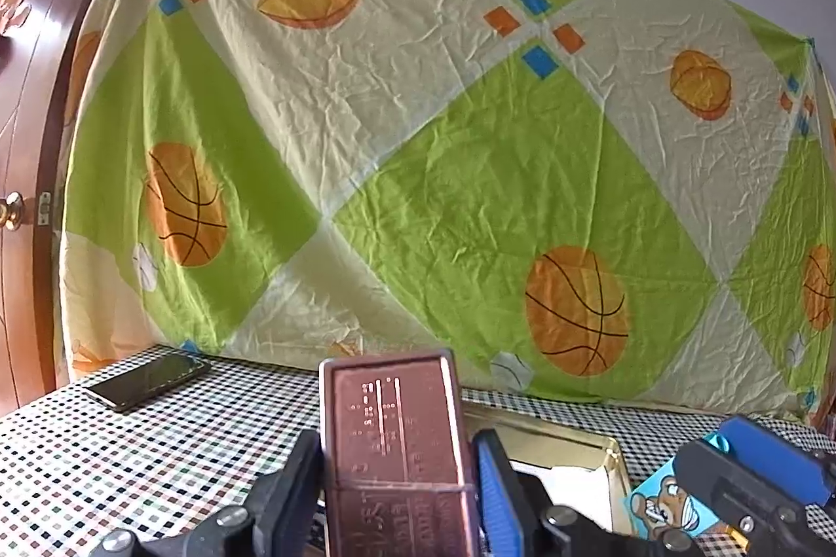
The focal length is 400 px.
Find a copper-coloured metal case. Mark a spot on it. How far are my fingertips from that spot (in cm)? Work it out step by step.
Where the fingertips would meet: at (395, 442), depth ≈ 13.1 cm
Copper-coloured metal case: at (399, 474), depth ≈ 10.4 cm
Forward = object depth - fingertip depth = 10.4 - 13.1 = -2.7 cm
Right of the fingertips ≈ 0.1 cm
Down from the fingertips ≈ 0.2 cm
Total distance = sqrt(forward^2 + right^2 + down^2) = sqrt((-2.7)^2 + 0.1^2 + 0.2^2) = 2.7 cm
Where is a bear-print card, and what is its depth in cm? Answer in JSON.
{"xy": [667, 510], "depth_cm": 11.0}
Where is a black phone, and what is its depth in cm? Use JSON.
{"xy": [150, 382], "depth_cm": 38.7}
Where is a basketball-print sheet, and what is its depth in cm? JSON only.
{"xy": [441, 153], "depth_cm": 41.3}
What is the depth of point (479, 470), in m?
0.10
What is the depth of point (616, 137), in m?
0.40
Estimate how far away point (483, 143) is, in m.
0.41
